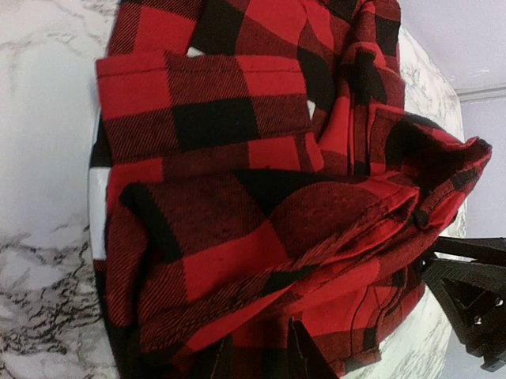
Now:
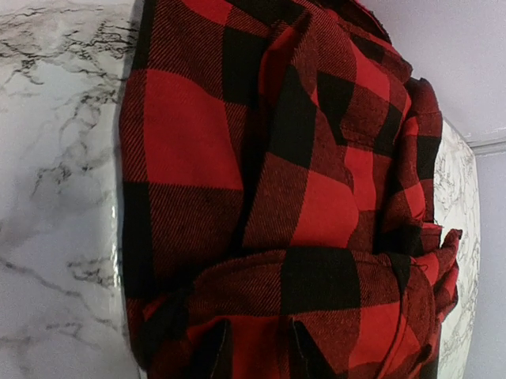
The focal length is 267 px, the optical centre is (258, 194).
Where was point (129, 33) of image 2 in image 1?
out of view
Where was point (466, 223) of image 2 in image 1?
hidden
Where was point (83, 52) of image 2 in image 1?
out of view
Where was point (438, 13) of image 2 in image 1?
out of view
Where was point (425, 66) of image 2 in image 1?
out of view
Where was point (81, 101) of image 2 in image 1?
out of view
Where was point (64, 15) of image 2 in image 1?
out of view
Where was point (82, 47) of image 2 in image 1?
out of view
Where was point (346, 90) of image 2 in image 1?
out of view
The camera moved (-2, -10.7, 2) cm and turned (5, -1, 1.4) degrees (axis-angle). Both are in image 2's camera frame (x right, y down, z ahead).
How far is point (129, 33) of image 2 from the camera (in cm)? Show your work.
Match in image 1: out of view, so can't triangulate
Estimated depth ~ 8.9 cm
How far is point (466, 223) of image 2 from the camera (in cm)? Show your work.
Match in image 1: hidden, so can't triangulate
Estimated depth ~ 36.8 cm
